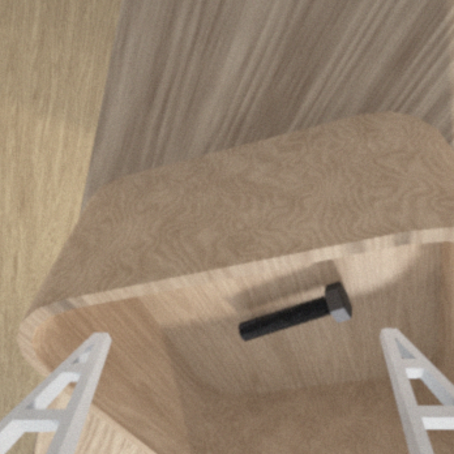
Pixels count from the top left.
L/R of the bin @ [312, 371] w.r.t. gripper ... Right.
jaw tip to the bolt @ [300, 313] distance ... 0.09 m.
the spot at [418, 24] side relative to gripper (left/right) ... Right.
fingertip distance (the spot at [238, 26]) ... 0.11 m.
